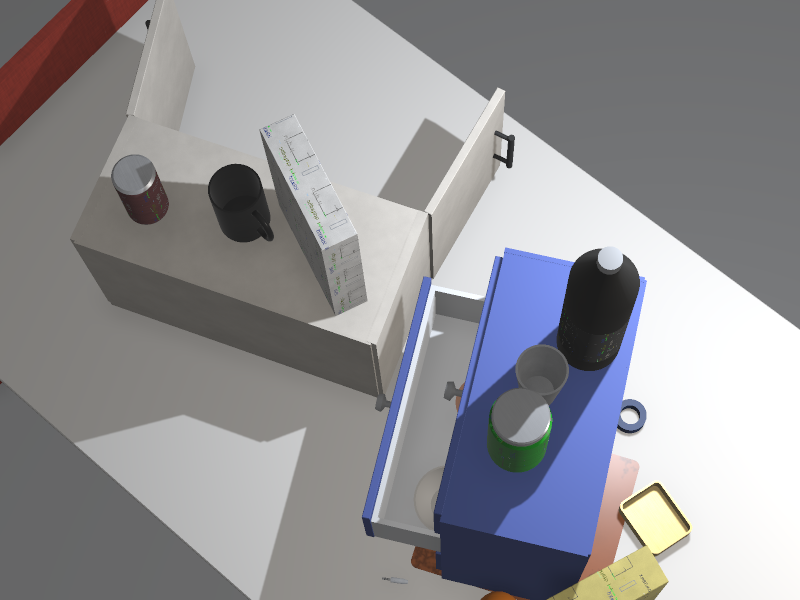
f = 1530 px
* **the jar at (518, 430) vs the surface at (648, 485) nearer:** jar at (518, 430)
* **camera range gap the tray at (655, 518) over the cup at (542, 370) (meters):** 0.4
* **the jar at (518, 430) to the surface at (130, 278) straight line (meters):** 0.8
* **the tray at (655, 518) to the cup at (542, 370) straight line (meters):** 0.5
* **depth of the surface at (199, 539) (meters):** 2.5
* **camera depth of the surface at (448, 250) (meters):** 2.6
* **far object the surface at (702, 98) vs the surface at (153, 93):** surface at (702, 98)
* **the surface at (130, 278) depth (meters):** 2.4
